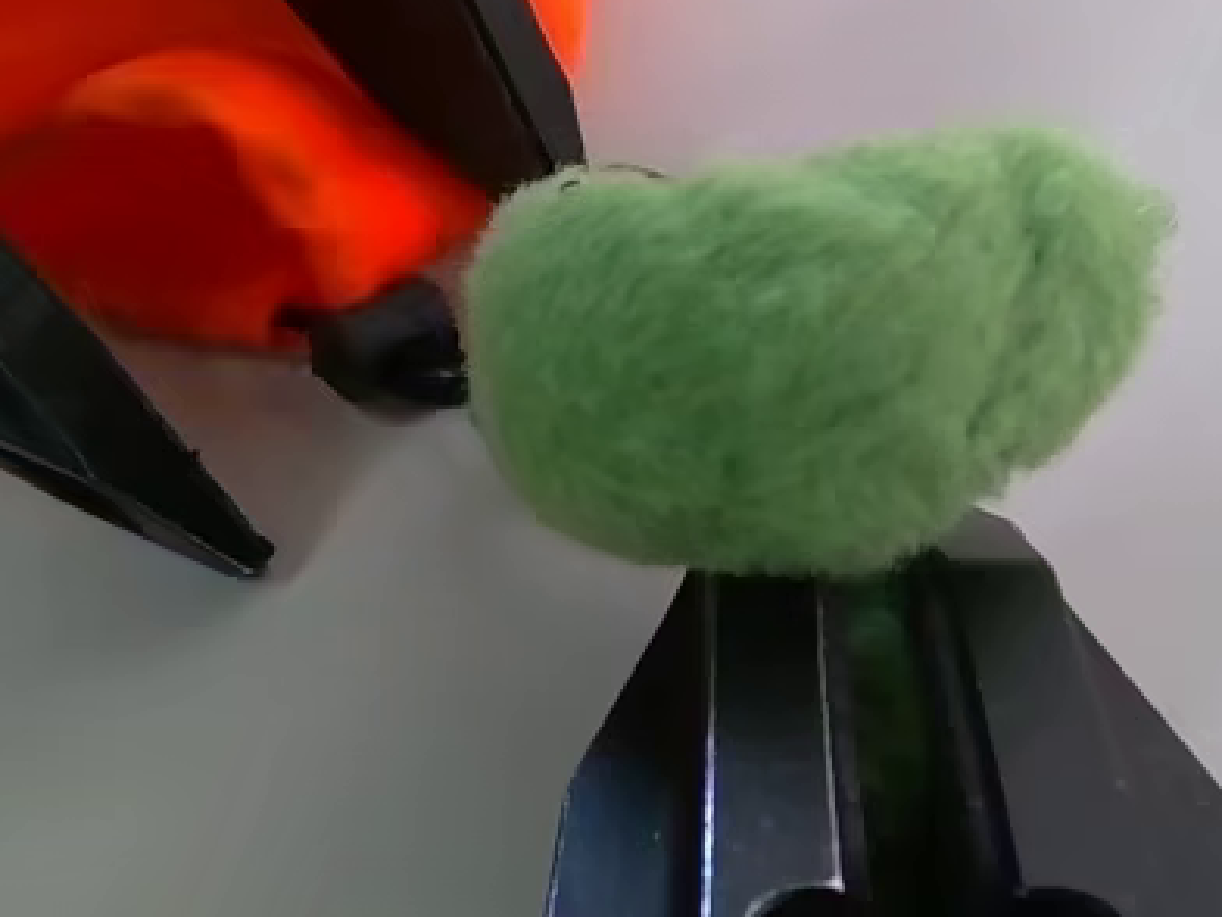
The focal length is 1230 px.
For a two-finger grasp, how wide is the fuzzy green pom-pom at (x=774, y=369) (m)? 0.024 metres
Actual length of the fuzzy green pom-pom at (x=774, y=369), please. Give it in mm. 41 millimetres
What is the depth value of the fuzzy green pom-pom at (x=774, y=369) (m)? 0.066 metres
